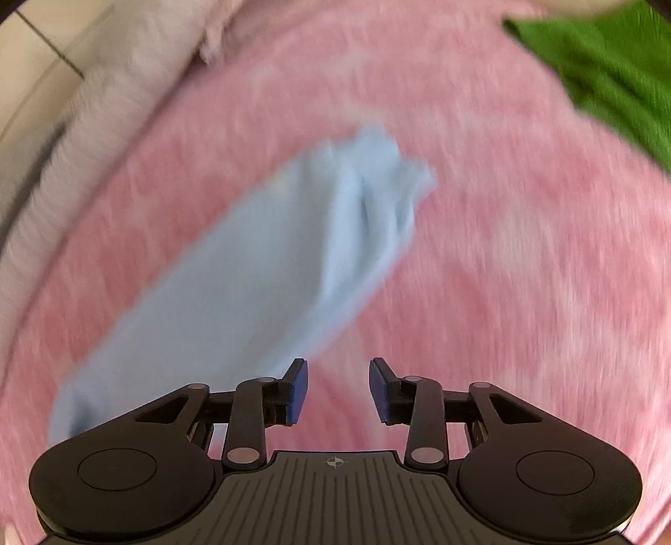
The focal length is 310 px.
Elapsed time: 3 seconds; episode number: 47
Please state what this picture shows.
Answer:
The picture shows a black two-fingered gripper above a mottled pink fabric surface on which a light blue cloth lies, with part of a green cloth at the upper right.
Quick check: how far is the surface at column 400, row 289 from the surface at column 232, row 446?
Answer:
About 0.185 metres.
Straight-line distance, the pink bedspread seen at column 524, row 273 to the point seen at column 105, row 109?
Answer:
About 0.565 metres.
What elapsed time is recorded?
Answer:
3 seconds
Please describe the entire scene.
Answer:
A mottled pink fabric covers most of the view, with a light blue cloth lying across it and part of a bright green cloth at the upper right. Pale tiles with dark joints are visible in the upper left corner, beyond the edge of the fabric. A dark gripper with two separated fingers occupies the bottom of the image.
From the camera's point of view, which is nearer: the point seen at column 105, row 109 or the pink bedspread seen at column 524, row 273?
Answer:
The pink bedspread.
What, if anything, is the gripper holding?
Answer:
The gripper is not holding anything.
